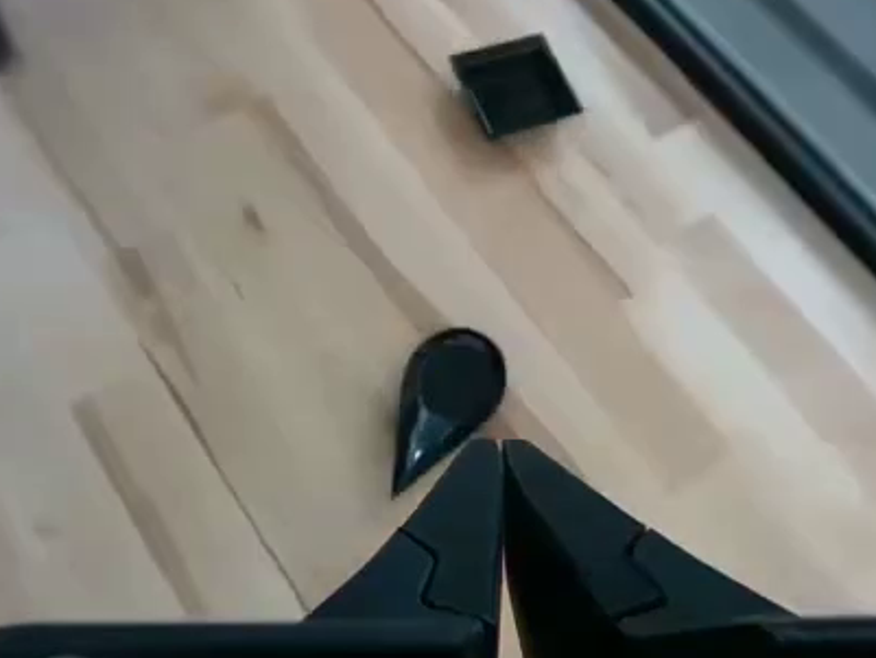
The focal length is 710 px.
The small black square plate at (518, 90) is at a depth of 42.0 cm.
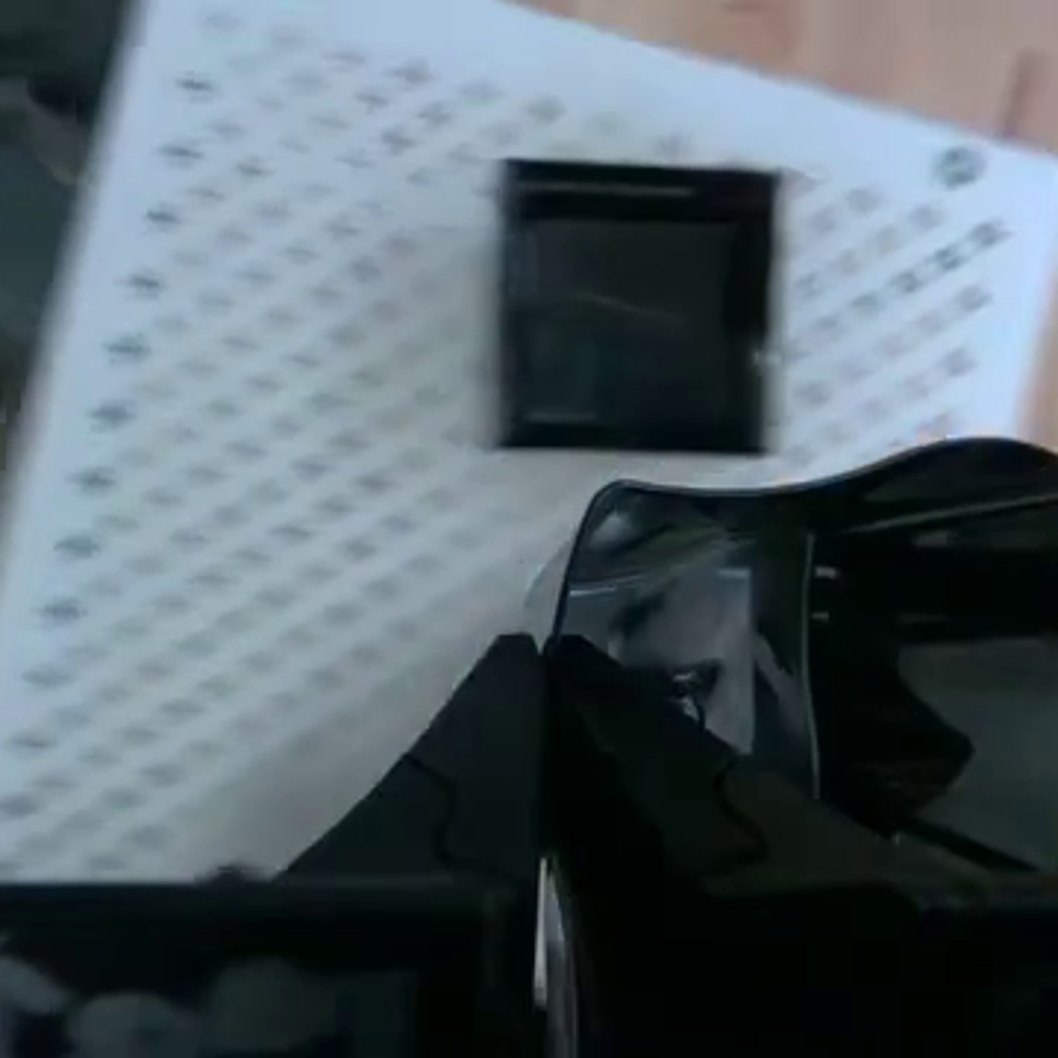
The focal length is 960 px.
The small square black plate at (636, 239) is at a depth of 21.6 cm.
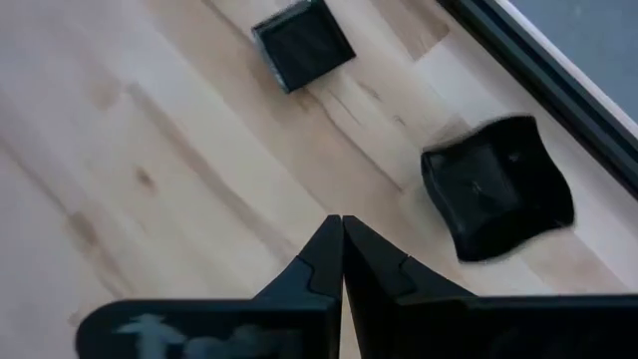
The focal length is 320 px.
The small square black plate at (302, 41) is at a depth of 25.7 cm.
